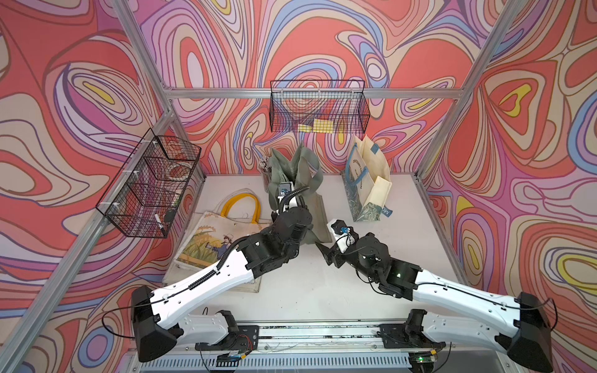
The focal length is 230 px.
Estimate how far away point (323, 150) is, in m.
1.163
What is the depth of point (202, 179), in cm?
125.0
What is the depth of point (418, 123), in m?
1.044
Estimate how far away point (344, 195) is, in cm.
114.1
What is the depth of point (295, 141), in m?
1.124
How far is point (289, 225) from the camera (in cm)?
46.5
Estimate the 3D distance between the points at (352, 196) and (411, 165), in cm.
41.3
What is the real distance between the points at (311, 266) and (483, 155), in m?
0.763
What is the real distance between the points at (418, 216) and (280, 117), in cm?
78.2
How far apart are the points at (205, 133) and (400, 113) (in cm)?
89.7
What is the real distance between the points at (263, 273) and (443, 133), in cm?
103.3
